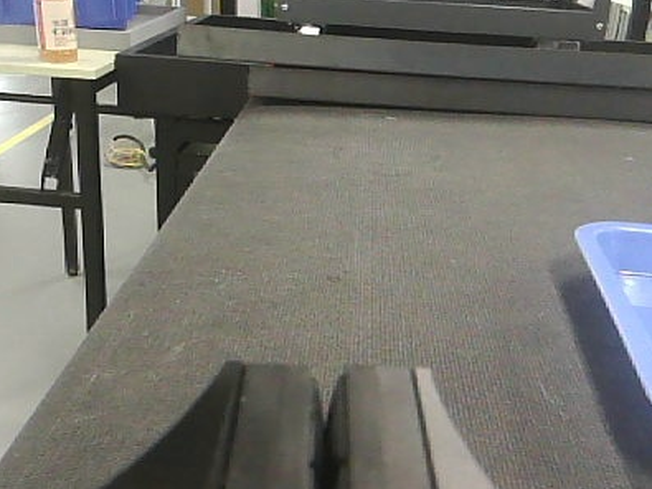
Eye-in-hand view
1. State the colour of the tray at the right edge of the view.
The tray at the right edge is blue.
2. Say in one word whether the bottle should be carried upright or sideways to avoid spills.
Upright
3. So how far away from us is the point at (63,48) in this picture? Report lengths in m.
1.200 metres
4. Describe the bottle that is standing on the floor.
It's on a table, not the floor.
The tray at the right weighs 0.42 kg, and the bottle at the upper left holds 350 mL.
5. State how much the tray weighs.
The tray weighs 0.42 kg.
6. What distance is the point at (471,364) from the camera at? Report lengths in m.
0.427 metres
